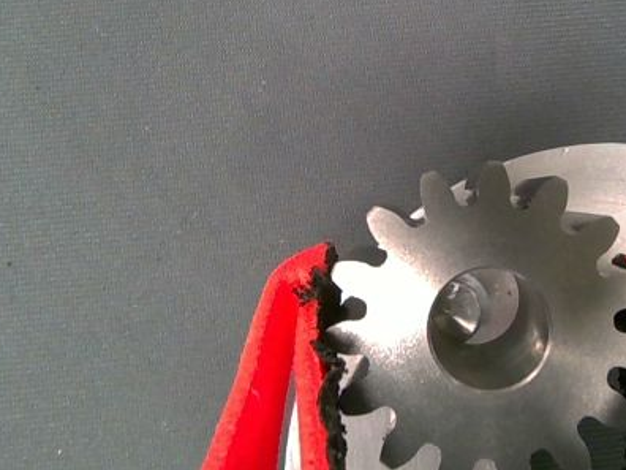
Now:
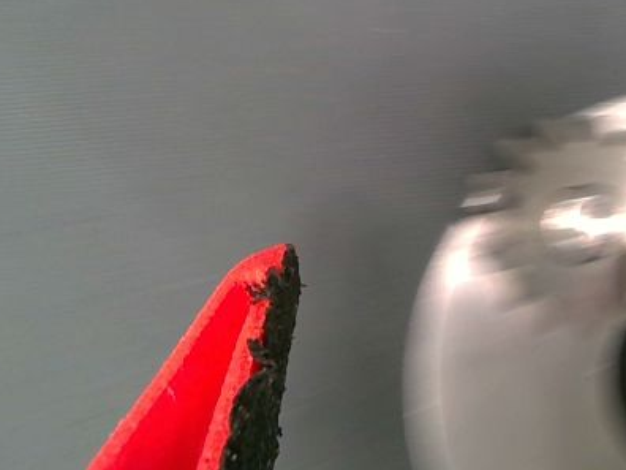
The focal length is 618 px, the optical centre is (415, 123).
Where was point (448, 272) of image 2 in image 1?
hidden
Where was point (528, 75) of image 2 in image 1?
[414, 130]
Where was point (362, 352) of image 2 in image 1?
hidden
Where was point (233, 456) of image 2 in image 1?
on the gripper
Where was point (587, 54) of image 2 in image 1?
[480, 107]
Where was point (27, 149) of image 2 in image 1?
out of view
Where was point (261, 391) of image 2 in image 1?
on the gripper
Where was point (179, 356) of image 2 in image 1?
on the gripper
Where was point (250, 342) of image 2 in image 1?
on the gripper
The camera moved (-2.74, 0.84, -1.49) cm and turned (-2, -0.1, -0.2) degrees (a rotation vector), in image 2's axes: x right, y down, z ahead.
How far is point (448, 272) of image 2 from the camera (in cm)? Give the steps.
Match in image 1: hidden, so can't triangulate
Depth by eye: about 13.8 cm
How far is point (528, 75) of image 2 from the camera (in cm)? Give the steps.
Match in image 1: (414, 130)
Lens distortion: small
With the camera's turn undone = (414, 130) rotated by (2, 0.1, 0.2) degrees = (415, 108)
Parallax in x = 415 - 528 = -113 px
Pixels from centre = 415 - 415 = 0 px
Depth = (focal length * move right - pixels from centre * move ahead) / parallax = (618 * (-2.74) - 0 * (-1.49)) / (-113) = (-1693.32 - 0) / (-113) = -1693.32 / (-113) = 15.0 cm
